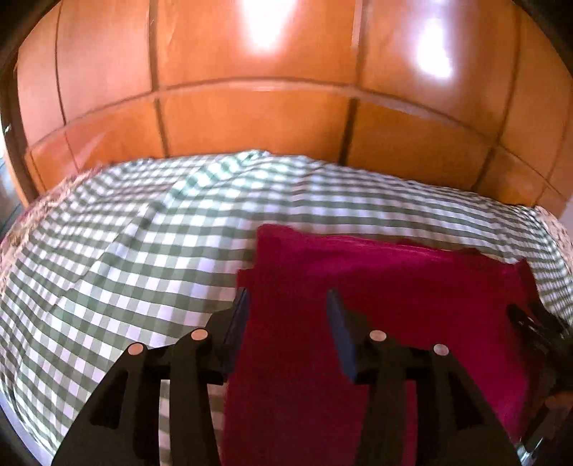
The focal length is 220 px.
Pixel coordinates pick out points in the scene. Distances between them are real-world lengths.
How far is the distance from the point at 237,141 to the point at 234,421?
468 millimetres

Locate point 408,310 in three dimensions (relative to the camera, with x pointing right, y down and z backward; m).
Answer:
(0.109, 0.061, -0.168)

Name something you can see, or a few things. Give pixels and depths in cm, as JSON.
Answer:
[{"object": "green-and-white checked cloth", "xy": [143, 251], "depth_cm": 22.8}, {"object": "dark red garment", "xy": [387, 287], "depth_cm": 18.3}]

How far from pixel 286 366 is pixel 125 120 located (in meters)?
0.597

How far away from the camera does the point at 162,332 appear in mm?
169

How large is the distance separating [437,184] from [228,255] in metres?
0.513

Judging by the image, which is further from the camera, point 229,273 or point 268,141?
point 268,141

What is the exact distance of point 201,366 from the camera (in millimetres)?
65

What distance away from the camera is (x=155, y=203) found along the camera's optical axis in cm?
26.7

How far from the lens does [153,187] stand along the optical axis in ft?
1.067

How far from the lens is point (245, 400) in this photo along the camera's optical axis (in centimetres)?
11.7

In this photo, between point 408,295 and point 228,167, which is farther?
point 228,167

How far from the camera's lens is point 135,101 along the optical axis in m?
0.340

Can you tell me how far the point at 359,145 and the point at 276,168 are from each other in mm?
189

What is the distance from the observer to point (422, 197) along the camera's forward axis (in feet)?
1.091

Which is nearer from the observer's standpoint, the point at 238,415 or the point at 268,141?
the point at 238,415

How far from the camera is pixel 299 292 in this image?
17.7 cm

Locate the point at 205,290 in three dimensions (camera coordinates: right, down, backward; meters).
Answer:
(-0.078, 0.048, -0.204)
